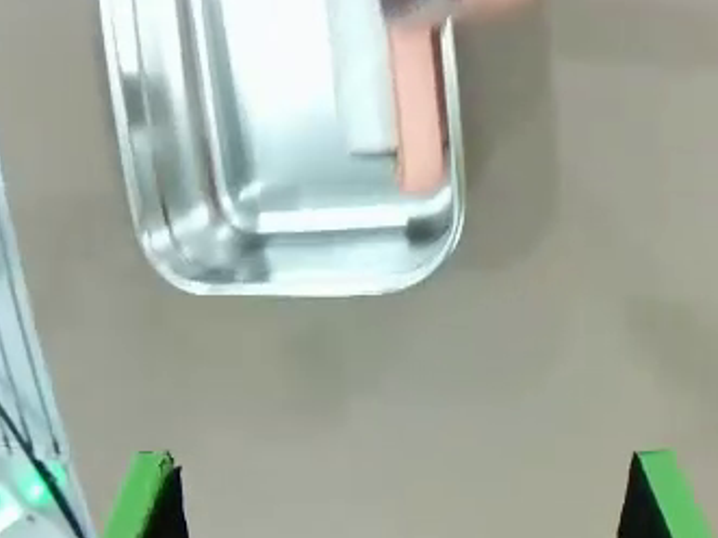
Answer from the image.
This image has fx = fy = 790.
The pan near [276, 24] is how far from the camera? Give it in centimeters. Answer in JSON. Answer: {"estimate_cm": 31.6}
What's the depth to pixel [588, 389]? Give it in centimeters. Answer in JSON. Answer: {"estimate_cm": 32.1}
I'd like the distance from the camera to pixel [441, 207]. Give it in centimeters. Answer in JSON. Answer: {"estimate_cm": 30.1}
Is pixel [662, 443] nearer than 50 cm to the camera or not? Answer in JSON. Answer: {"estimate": true}
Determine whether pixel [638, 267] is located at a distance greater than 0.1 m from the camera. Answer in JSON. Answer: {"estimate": true}
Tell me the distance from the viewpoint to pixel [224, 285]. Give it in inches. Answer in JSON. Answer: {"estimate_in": 11.4}
